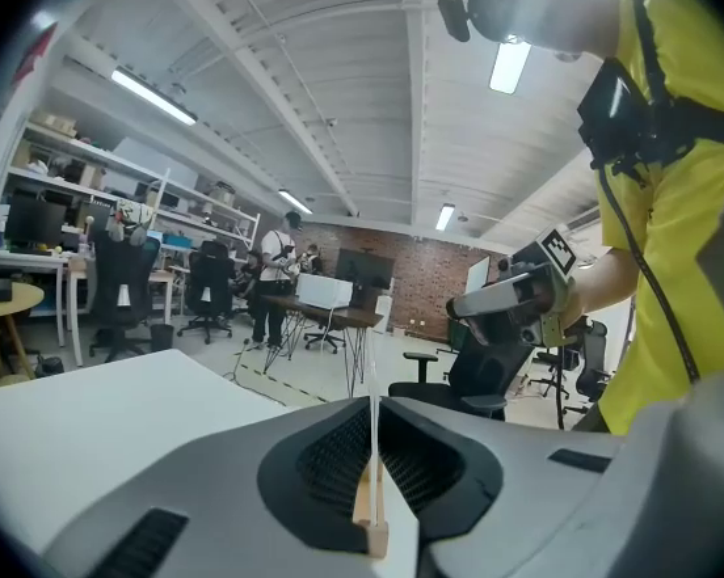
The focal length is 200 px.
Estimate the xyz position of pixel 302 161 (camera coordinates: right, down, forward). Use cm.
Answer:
(-105.3, -220.2, 307.0)

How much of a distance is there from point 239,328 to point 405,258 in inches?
149.62

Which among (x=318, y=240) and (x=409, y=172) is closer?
(x=409, y=172)

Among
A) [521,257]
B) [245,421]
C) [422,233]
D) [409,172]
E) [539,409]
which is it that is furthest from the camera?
[422,233]

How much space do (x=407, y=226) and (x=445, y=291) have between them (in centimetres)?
188.2

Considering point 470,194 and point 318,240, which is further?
point 318,240

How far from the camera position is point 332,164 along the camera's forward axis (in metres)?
3.047

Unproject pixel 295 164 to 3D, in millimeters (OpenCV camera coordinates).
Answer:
(-1206, -2231, 3176)

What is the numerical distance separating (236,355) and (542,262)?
2462 millimetres

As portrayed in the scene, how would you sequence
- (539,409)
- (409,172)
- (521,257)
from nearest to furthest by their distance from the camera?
(521,257) < (539,409) < (409,172)

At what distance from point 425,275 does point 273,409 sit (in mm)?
4696

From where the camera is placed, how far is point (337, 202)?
15.076 ft

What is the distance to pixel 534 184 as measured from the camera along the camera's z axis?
197.1 cm

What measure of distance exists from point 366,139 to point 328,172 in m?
1.037

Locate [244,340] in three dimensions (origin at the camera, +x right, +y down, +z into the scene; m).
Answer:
(-1.539, 0.655, 2.361)

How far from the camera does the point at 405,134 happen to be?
2040 millimetres

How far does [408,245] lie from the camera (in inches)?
186.88

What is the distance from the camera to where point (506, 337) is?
0.745ft

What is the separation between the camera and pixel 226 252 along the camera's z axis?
6.918ft

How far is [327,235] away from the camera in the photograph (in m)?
5.149

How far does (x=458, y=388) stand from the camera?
1.068 meters

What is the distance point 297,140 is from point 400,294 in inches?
147.18
